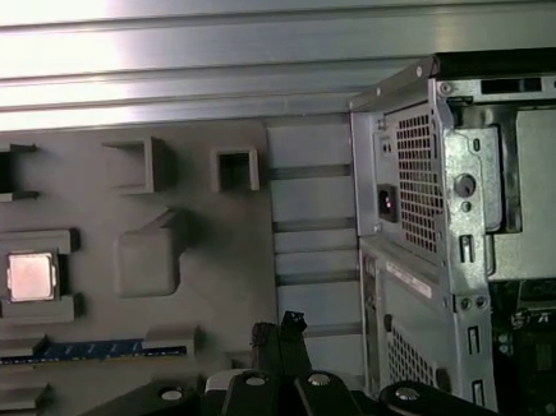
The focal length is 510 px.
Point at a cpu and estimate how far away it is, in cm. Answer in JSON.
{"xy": [32, 276], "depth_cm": 35.7}
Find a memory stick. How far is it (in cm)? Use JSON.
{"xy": [83, 351], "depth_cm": 35.4}
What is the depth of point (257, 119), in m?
0.384
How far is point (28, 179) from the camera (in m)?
0.374
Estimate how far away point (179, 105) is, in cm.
38.4
